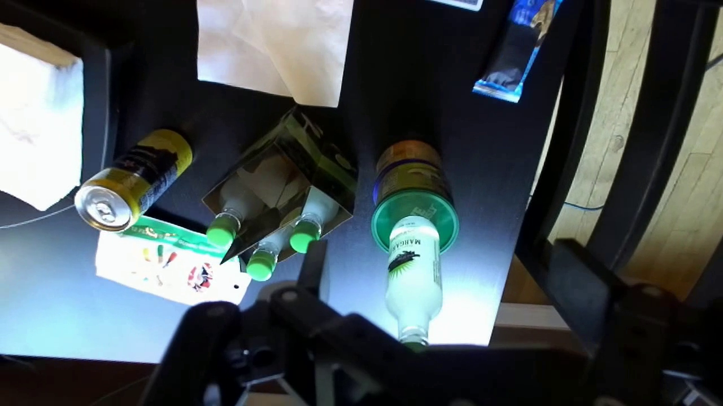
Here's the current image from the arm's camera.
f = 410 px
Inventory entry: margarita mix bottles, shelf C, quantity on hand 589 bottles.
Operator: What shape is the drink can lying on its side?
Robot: It is a cylinder.
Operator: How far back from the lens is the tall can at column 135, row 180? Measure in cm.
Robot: Around 41.6 cm
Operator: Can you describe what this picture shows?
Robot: A black gripper is over a dark table holding a yellow can lying on its side, a carton of small green-capped bottles, a pale green bottle by a round container, a blue snack wrapper, a white and green packet and some paper.
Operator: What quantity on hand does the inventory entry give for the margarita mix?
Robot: The entry gives 589 bottles on hand.
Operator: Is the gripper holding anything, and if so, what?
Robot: Nothing that can be seen.
